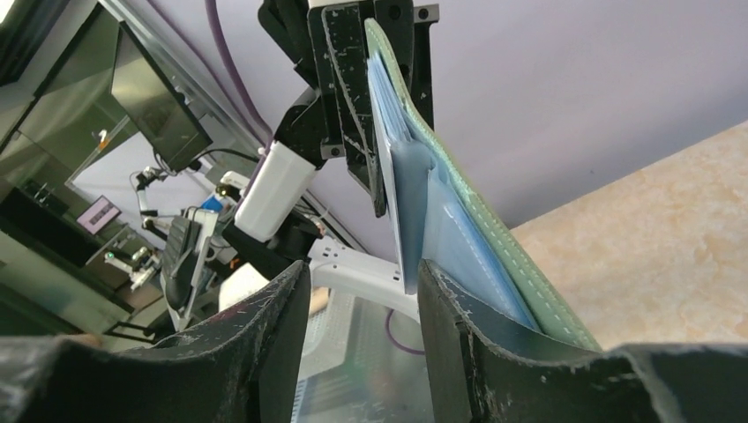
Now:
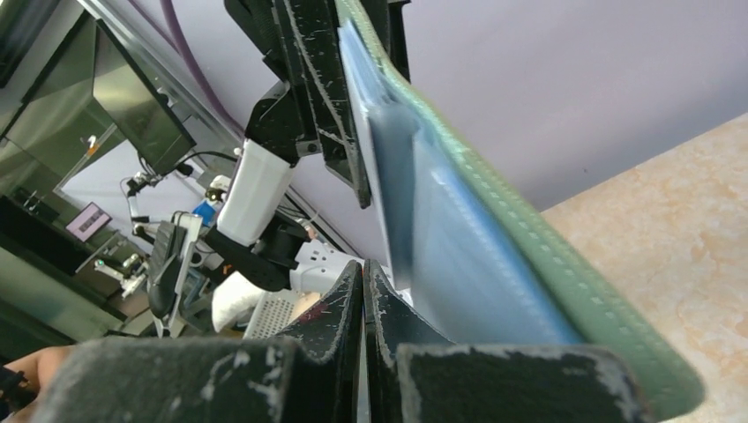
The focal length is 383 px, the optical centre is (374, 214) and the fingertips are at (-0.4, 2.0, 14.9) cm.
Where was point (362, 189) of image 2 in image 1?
[379, 200]
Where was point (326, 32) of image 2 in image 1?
[358, 48]
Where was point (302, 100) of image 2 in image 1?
[330, 107]
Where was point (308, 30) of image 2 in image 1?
[341, 46]
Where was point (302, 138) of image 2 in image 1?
[327, 142]
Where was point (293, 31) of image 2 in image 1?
[327, 45]
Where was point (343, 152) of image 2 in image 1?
[364, 160]
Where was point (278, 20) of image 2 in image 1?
[311, 34]
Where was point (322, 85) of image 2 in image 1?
[350, 98]
